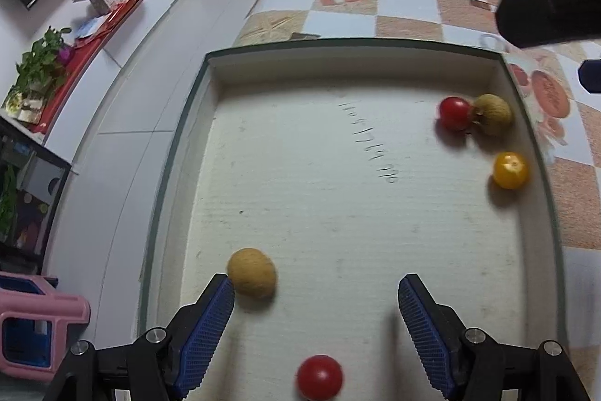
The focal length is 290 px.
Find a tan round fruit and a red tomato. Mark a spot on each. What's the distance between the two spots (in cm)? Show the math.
Tan round fruit: pixel (251, 273), depth ≈ 12.8 cm
Red tomato: pixel (319, 378), depth ≈ 10.9 cm
Offset in the image plane ≈ 5.4 cm
Depth offset = 12.8 − 10.9 = 1.9 cm
Straight-line distance = √(offset in the image plane² + depth offset²) = √(5.4² + 1.9²) = 5.7 cm
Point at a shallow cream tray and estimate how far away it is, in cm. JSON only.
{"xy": [202, 104], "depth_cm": 17.5}
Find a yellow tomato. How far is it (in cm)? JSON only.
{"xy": [510, 170], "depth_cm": 13.2}
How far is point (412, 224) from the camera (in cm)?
14.8
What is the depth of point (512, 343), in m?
0.118
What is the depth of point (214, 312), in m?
0.094
